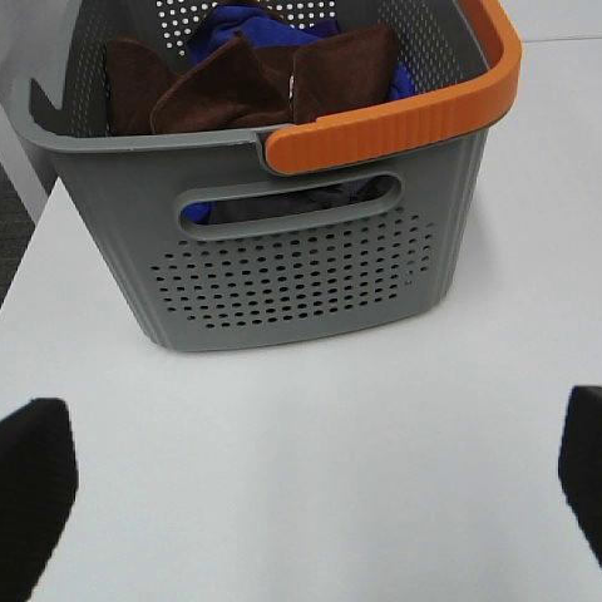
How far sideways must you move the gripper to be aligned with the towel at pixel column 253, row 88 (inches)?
1.7 to the left

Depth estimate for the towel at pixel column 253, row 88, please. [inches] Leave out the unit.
19.1

